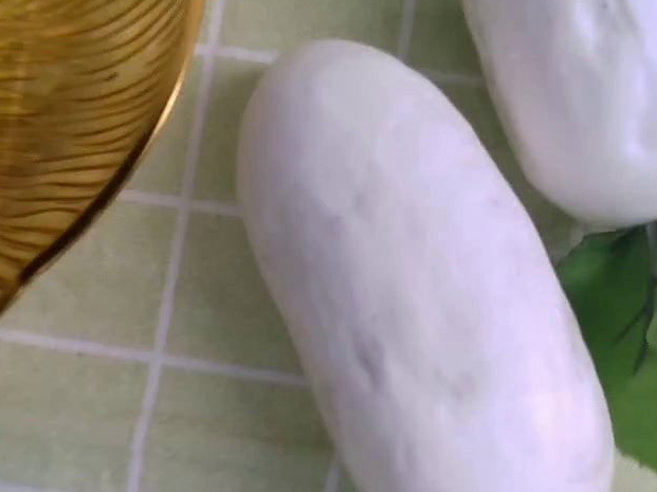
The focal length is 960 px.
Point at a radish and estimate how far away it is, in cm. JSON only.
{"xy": [406, 269], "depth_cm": 18.4}
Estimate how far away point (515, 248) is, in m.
0.186
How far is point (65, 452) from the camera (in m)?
0.237
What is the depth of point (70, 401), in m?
0.238
